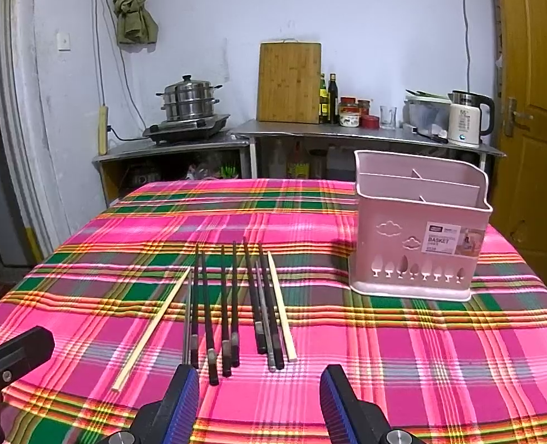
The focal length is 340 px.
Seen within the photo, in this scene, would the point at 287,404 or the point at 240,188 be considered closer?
the point at 287,404

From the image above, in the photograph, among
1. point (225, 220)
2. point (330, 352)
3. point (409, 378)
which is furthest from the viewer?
point (225, 220)

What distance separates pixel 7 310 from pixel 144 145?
1.290 m

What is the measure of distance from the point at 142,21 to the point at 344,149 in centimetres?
131.0

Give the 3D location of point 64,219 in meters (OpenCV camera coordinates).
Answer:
(-0.919, -0.049, 1.320)

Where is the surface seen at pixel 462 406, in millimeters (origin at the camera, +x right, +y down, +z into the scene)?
(156, 139, 215)

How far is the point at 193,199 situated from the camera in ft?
2.253

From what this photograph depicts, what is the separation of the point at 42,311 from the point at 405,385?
0.414 meters

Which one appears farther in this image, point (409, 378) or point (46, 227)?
point (46, 227)

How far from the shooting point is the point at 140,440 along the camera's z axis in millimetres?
67

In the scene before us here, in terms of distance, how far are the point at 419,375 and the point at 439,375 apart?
19mm

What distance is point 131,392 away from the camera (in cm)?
24.1

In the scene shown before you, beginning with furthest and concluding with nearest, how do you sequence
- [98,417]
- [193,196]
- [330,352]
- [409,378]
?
[193,196]
[330,352]
[409,378]
[98,417]

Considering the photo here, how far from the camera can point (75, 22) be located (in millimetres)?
1188

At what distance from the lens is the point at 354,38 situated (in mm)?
1591

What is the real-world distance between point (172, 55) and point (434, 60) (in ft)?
4.643

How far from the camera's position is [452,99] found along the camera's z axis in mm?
1284

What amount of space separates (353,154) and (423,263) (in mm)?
1445

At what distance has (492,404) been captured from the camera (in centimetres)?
21.2

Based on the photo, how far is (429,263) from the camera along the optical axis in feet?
1.118

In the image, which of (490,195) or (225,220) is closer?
(225,220)

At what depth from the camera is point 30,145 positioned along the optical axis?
1.128 metres

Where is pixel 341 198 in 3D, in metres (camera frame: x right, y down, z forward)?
(0.134, -0.048, 0.666)
